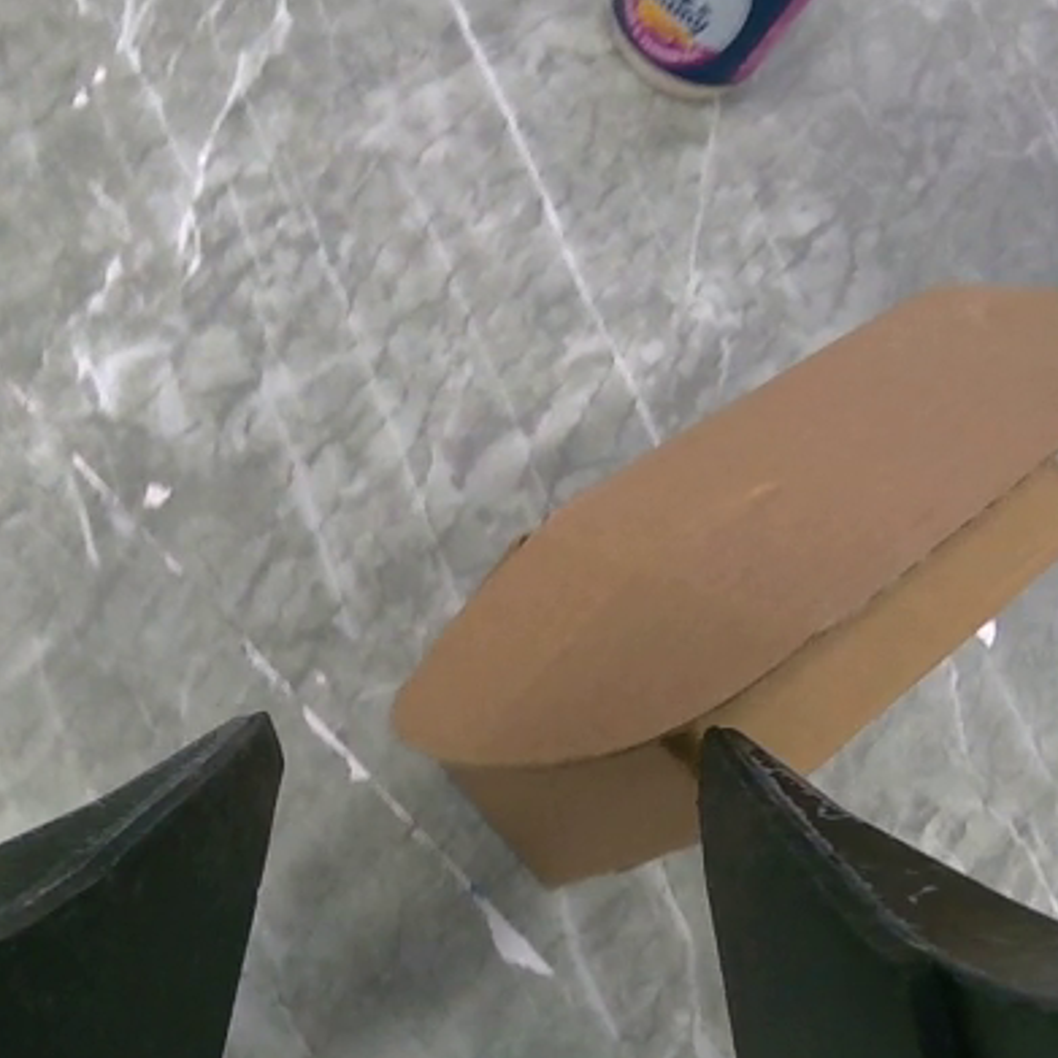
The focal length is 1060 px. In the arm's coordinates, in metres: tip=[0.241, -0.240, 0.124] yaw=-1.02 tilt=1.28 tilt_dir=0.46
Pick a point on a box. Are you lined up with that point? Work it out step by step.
Box: at (748, 591)
Where the gripper would land if lowered straight down: (484, 749)
Offset right in the picture ~ 0.031 m
Offset up in the picture ~ 0.020 m
Picture right, in the arm's axes = (cos(yaw), sin(yaw)) = (cos(-1.02), sin(-1.02)) = (0.523, -0.852)
Picture up, in the arm's axes = (-sin(yaw), cos(yaw)) = (0.852, 0.523)
Move = offset right * picture right + offset up * picture up = 0.031 * (0.523, -0.852) + 0.020 * (0.852, 0.523) = (0.033, -0.016) m
Goal = tip + move = (0.241, -0.240) + (0.033, -0.016) = (0.274, -0.256) m
Length of the move = sqrt(0.033**2 + (-0.016)**2) = 0.037 m
Lined up (within 0.02 m)? 0.037 >= 0.02, so no
